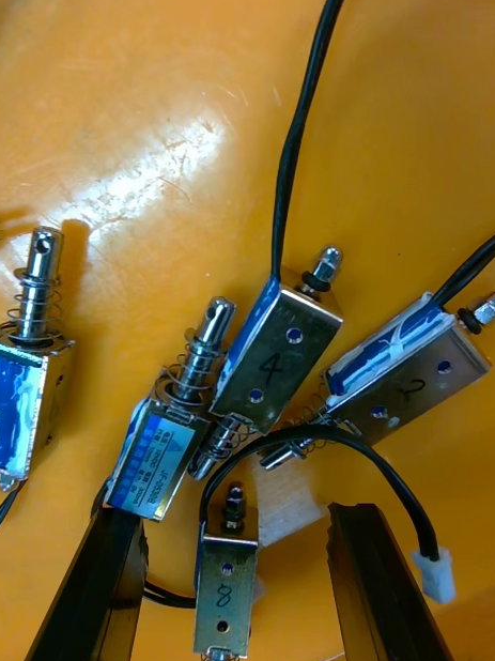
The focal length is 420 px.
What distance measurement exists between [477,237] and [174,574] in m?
0.116

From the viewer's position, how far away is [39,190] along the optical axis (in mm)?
83

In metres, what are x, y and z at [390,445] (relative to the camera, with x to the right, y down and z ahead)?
(0.035, 0.028, 0.103)

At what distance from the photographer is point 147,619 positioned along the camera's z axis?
12.6cm

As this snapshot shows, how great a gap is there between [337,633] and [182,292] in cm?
11.2

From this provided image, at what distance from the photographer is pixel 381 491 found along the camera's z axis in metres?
0.108

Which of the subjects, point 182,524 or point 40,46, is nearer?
point 40,46

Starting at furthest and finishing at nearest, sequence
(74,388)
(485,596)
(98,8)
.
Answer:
(485,596), (74,388), (98,8)

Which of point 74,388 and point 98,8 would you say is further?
point 74,388

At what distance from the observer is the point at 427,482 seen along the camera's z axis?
0.107m

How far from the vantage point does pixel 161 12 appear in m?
0.072

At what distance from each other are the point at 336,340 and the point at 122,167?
0.188 ft

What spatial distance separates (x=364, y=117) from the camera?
0.078 meters

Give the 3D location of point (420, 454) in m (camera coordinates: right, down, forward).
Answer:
(0.042, 0.030, 0.104)

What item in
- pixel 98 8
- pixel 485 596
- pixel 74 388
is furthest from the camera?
pixel 485 596

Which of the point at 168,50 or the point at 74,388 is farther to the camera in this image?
the point at 74,388

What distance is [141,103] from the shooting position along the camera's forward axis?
0.077 m

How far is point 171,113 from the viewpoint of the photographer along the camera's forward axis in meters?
0.078

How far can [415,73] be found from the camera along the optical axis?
0.075 meters

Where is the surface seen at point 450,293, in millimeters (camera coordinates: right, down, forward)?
(40, -7, 82)

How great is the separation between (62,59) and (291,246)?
0.181 feet

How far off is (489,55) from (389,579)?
0.097 m
